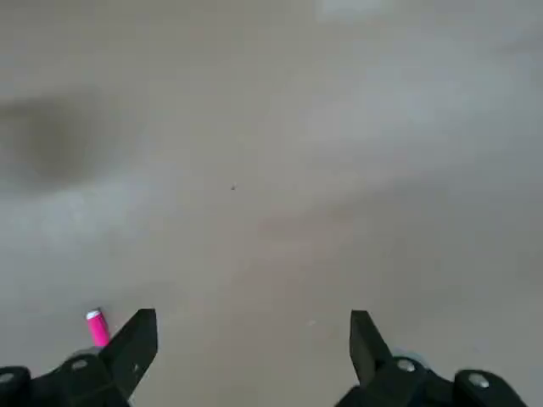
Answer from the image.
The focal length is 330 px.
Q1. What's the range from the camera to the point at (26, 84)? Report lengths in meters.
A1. 0.41

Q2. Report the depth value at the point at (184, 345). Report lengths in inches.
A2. 18

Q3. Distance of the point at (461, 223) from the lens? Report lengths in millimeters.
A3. 490

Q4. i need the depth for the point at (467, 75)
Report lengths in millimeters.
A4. 471

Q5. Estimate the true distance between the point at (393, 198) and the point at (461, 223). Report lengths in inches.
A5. 5

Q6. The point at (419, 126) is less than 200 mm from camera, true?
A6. no

